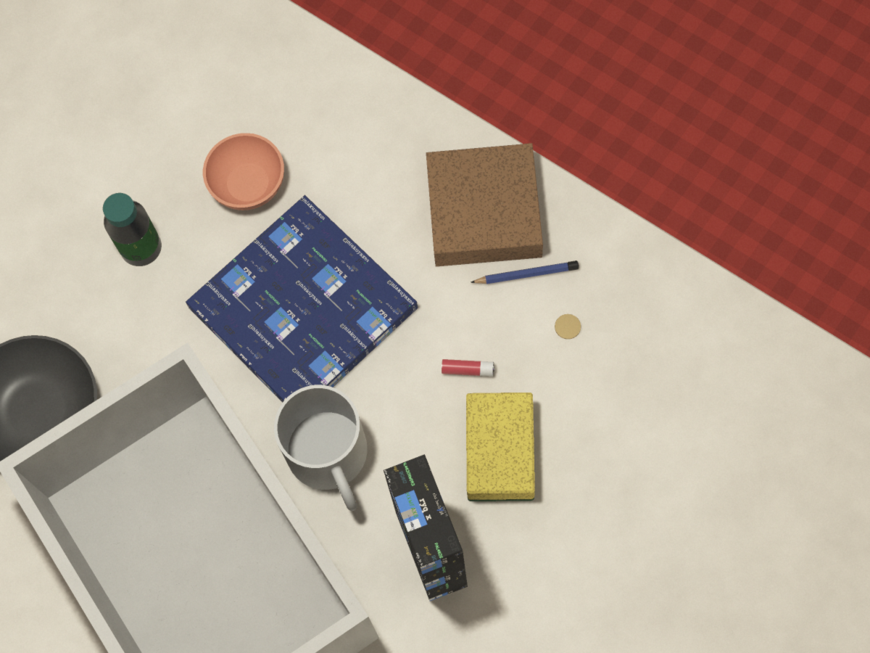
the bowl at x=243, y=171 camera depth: 5.5 ft
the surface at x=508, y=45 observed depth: 8.2 ft
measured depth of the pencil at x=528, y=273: 5.3 ft
